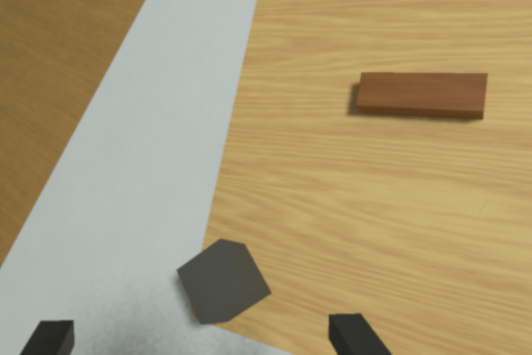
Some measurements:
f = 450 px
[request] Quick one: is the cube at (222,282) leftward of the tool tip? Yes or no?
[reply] no
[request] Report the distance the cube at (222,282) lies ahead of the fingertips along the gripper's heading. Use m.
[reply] About 0.157 m.
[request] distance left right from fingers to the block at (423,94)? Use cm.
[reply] About 16.3 cm right.
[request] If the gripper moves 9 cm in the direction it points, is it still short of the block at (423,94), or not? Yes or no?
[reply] yes
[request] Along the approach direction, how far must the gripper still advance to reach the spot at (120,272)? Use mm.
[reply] 259 mm forward.
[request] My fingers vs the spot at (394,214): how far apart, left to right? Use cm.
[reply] 14.4 cm right, more or less.
